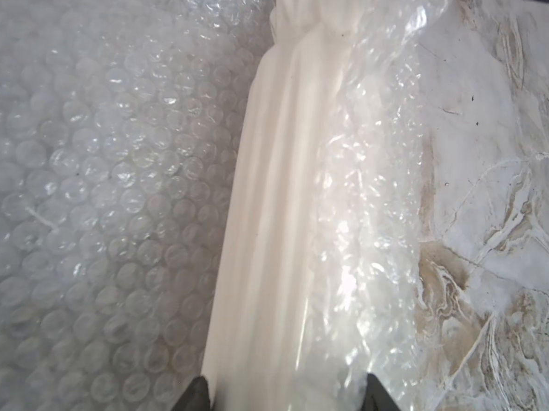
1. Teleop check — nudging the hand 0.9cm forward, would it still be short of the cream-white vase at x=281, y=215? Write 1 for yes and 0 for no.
1
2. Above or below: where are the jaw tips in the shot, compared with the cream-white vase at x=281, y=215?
The jaw tips appear below the cream-white vase at x=281, y=215 in the shot.
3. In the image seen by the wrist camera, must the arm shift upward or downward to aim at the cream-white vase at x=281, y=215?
Direction: up.
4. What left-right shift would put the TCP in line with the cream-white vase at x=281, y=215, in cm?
0.2cm to the left, more or less.
